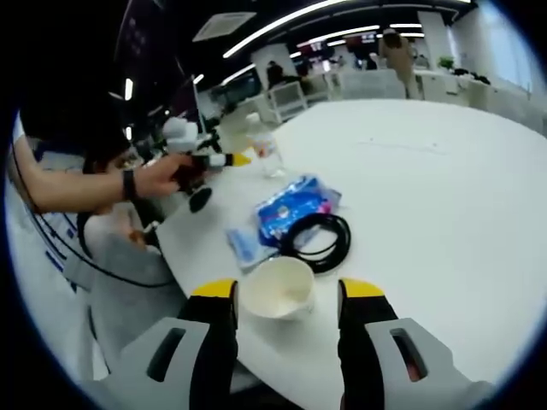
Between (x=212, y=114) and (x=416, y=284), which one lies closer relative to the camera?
(x=416, y=284)

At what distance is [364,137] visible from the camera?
19.28 inches

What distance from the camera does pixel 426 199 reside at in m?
0.25

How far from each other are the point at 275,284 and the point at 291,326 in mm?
62

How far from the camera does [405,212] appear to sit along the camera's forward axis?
251 millimetres

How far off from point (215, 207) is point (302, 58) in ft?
12.58

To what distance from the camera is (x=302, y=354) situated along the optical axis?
0.498ft

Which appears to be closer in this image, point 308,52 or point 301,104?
point 301,104

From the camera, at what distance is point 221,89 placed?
3.87 meters

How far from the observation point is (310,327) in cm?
17.8

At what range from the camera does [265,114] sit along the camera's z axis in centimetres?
393.6

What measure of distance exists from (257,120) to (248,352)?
18.06 inches

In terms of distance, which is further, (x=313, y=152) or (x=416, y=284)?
(x=313, y=152)

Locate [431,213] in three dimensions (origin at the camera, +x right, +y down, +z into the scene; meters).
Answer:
(0.247, 0.023, 0.223)

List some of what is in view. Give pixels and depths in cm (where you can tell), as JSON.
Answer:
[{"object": "cable", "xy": [314, 239]}, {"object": "glossy blue packet", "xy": [289, 209], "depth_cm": 32.5}, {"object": "bottle", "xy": [267, 155], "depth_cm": 44.2}]

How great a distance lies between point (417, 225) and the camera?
22.2 centimetres

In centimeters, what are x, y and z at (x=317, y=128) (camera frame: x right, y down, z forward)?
(14.5, -29.2, 68.5)

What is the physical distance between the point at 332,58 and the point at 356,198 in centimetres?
374.1
